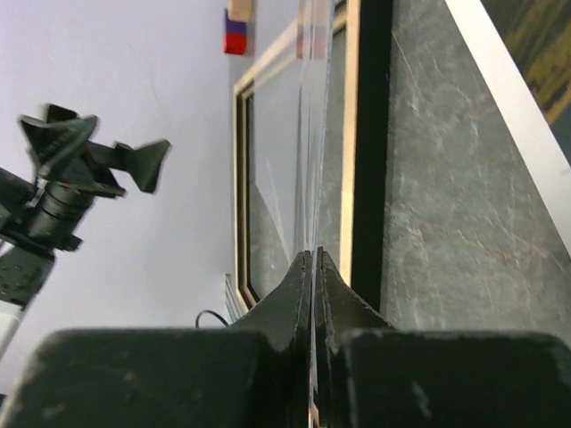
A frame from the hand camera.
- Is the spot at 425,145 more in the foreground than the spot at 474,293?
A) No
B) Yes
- A
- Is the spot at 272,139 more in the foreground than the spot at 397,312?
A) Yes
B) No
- B
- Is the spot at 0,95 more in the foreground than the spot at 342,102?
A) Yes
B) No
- B
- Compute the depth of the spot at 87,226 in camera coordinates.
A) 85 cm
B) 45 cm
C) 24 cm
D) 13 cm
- A
